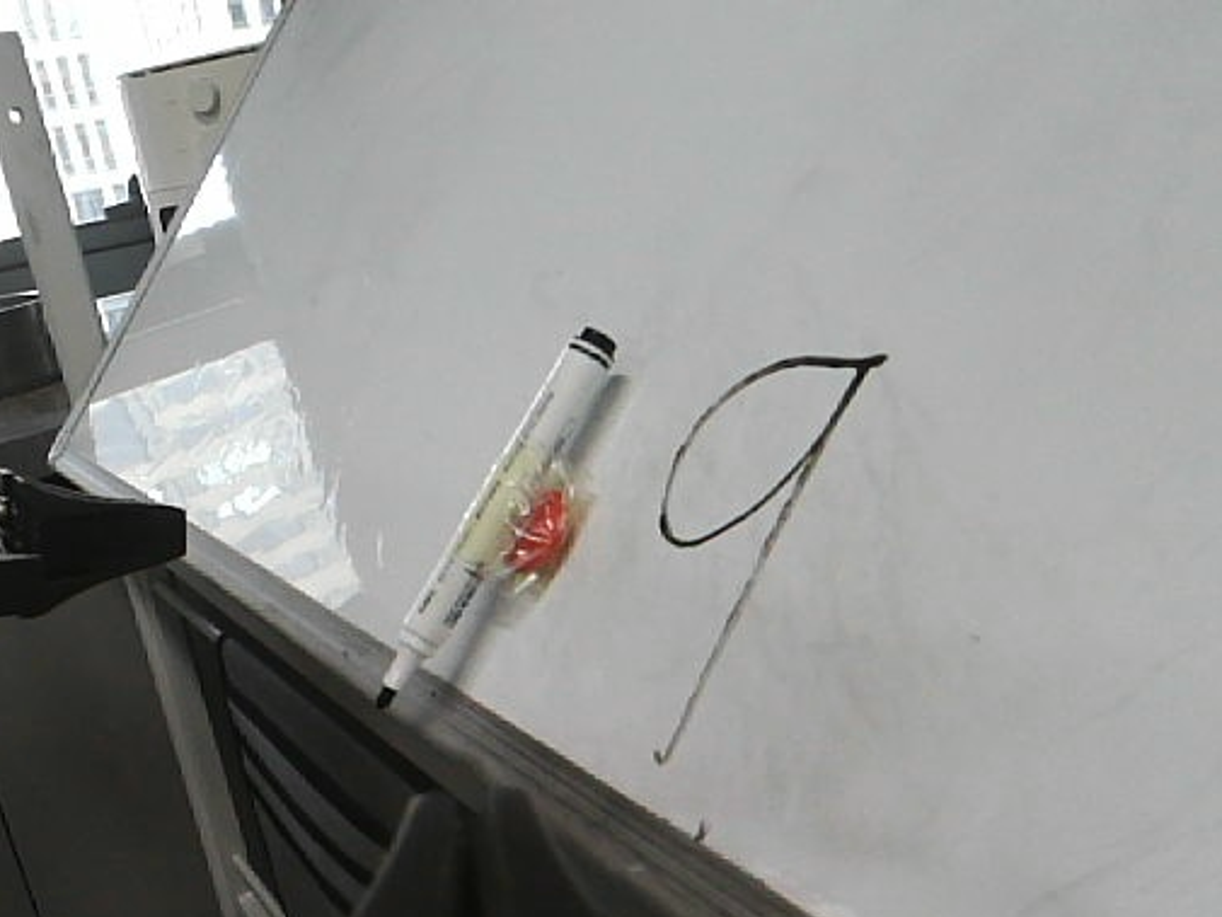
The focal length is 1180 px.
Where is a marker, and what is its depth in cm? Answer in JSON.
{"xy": [567, 398], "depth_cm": 39.3}
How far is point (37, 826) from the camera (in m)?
1.064
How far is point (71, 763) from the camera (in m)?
1.058
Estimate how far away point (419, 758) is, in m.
0.395
